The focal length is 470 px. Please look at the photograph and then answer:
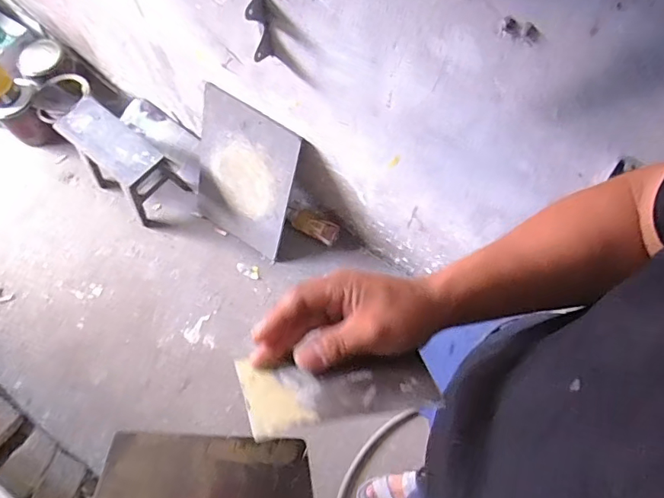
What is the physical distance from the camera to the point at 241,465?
30.3 cm

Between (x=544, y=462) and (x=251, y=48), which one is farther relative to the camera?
(x=251, y=48)

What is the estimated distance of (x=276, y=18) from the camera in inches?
33.72

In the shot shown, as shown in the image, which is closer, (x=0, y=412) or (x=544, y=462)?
(x=544, y=462)

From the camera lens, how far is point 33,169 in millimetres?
1635

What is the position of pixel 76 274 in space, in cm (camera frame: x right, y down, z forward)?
(-78.8, 7.9, 145.1)

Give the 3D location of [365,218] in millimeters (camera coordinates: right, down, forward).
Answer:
(95, -86, 1315)

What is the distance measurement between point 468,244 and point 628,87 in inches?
23.12

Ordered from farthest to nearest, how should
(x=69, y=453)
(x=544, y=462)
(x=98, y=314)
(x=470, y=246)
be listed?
(x=98, y=314)
(x=69, y=453)
(x=470, y=246)
(x=544, y=462)

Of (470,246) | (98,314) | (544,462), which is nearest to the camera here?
(544,462)

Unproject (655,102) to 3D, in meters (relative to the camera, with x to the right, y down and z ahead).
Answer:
(0.392, -0.178, 0.570)

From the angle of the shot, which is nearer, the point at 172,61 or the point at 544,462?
the point at 544,462

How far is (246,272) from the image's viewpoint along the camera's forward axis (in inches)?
56.71

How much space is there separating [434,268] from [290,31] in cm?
73.3

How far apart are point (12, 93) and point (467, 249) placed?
1.48m

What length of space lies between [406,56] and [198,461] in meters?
0.65

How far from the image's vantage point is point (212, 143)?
1.31m

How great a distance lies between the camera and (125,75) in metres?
1.55

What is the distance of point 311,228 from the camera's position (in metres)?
1.44

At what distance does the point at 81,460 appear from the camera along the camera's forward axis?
1.26 m

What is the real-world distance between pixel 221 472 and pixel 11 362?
1395 millimetres

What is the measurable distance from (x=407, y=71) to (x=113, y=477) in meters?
0.69

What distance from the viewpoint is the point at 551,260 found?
37.1 cm
